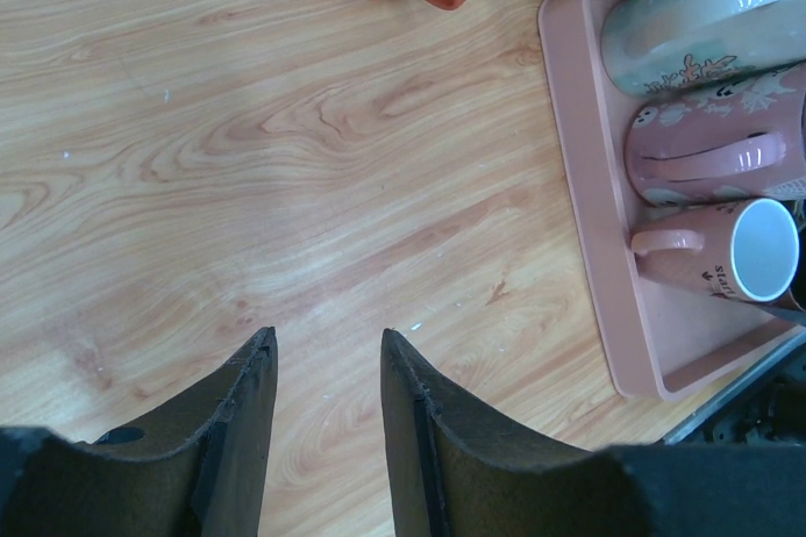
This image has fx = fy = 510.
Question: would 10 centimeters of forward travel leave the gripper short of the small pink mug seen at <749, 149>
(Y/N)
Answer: Y

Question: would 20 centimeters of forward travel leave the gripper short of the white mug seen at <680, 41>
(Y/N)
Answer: Y

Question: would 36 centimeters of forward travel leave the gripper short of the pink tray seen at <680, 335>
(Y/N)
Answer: N

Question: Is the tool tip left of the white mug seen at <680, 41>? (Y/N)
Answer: Y

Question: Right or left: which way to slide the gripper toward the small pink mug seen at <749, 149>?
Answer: Looks like right.

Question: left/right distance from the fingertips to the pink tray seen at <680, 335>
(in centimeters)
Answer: 30.7 centimeters to the right, more or less.

